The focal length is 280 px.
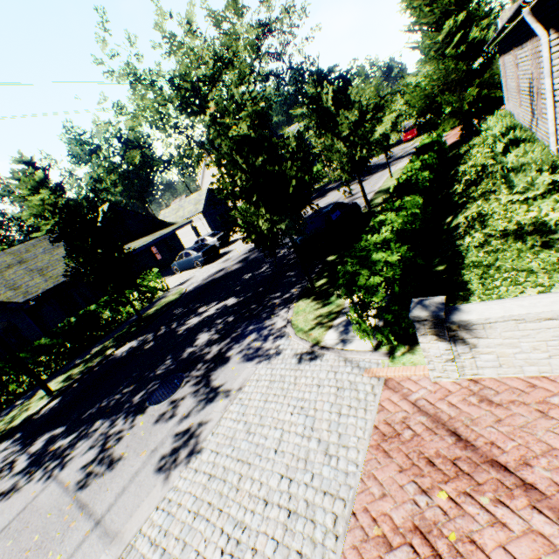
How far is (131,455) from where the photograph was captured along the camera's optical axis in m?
6.19

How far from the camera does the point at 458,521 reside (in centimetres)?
290

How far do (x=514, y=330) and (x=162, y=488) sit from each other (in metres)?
6.17

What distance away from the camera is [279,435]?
194 inches

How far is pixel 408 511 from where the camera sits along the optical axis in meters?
3.21

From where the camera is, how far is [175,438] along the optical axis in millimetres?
6062

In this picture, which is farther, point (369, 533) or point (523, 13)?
point (523, 13)

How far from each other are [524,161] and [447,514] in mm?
7837

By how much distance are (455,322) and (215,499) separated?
14.7 feet

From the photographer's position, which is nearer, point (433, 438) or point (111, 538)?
point (433, 438)

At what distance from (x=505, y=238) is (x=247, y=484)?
7100 mm

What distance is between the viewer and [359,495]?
365 cm

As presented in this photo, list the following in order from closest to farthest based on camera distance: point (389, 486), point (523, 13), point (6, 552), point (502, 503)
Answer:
point (502, 503) < point (389, 486) < point (6, 552) < point (523, 13)

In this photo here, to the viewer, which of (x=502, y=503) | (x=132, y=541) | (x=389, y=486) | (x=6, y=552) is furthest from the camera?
(x=6, y=552)

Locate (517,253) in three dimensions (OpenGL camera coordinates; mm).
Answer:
(4793, 519, -5629)

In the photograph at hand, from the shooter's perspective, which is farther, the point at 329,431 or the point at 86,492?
the point at 86,492

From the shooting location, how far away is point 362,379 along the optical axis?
5.30 meters

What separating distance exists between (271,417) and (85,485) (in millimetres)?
4423

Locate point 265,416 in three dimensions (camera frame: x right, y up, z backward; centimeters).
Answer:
(-28, -268, -548)

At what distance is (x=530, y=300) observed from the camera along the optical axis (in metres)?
3.38

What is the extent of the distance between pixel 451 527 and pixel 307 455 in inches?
79.7

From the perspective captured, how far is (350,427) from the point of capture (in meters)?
4.54

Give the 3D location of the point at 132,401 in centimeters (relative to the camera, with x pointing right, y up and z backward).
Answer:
(-434, -360, -825)
